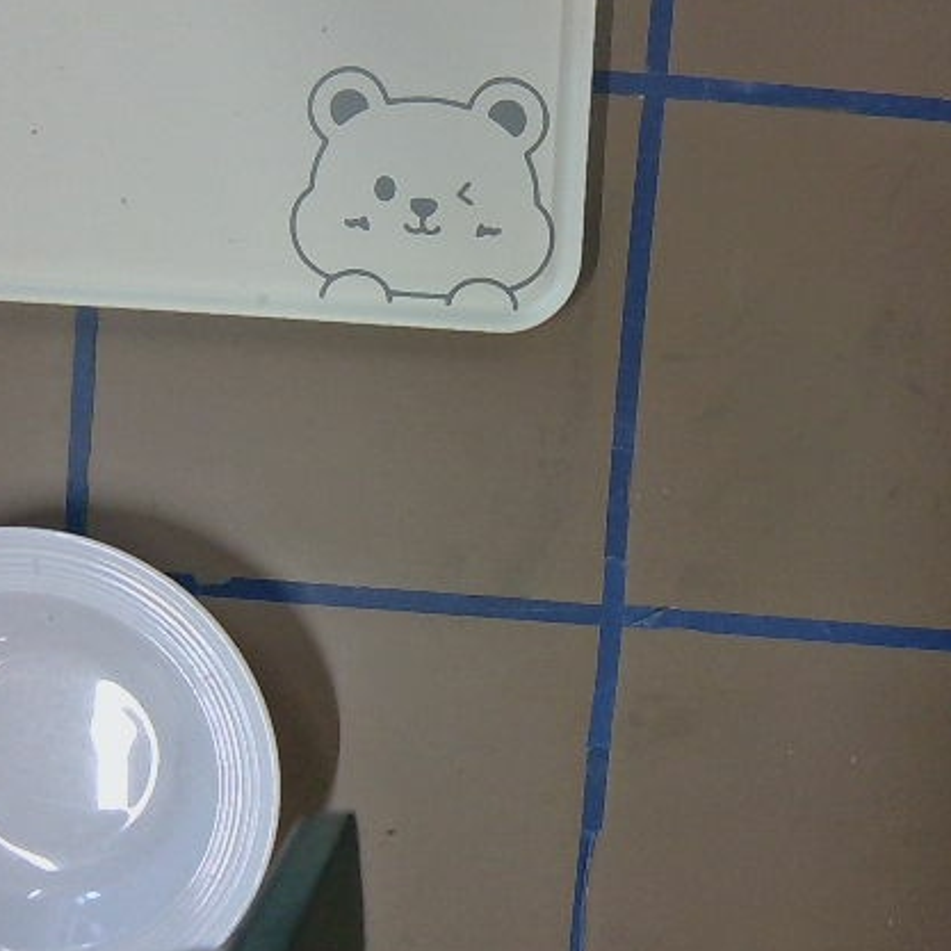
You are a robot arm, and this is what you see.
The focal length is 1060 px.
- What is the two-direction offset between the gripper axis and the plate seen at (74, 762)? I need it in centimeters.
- Move 25 centimeters left and 12 centimeters down.
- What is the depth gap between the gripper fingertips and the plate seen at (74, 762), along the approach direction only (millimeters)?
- 310 millimeters or so.
